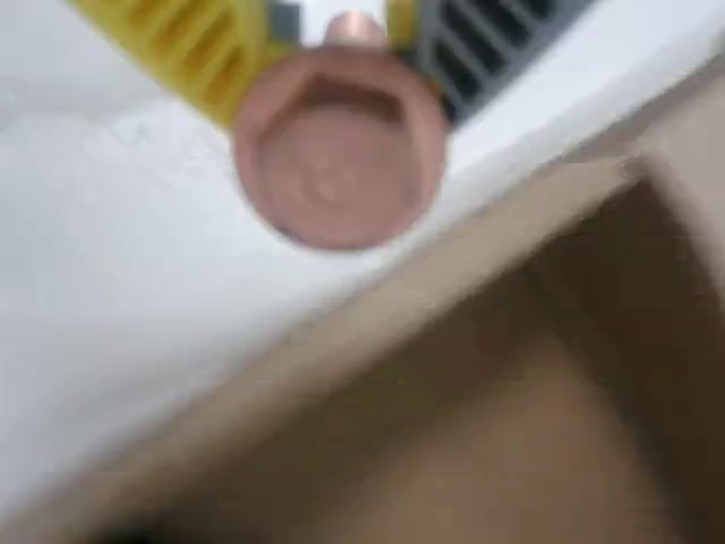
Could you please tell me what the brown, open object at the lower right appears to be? It appears to be an open cardboard box.
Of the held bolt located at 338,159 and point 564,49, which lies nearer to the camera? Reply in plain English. It looks like the held bolt located at 338,159 is nearer.
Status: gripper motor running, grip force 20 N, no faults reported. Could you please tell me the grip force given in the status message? 20 N
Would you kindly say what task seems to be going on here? Moving a gripped part
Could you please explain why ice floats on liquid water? Ice floats because it is less dense than liquid water.
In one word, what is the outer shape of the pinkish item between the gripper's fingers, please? Round
